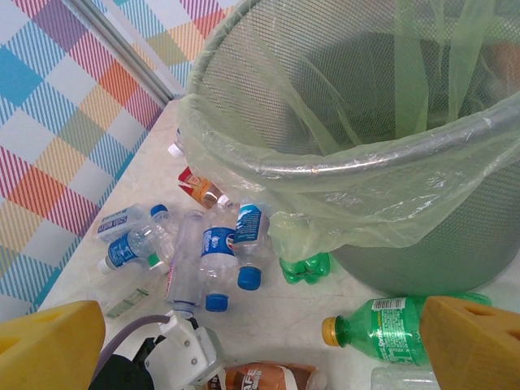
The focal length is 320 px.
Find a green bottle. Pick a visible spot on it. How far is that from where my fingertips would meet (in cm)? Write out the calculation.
Where the fingertips would meet: at (261, 316), depth: about 9.3 cm
Green bottle: at (382, 329), depth: about 29.6 cm
Ahead = object depth - fingertip depth = 29.6 - 9.3 = 20.3 cm
Right of the fingertips: about 11.6 cm
Down from the fingertips: about 9.0 cm
Straight-line distance = sqrt(ahead^2 + right^2 + down^2) = sqrt(20.3^2 + 11.6^2 + 9.0^2) = 25.1 cm
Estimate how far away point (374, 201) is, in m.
0.148
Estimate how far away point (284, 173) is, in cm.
15.4
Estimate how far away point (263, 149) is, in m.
0.167
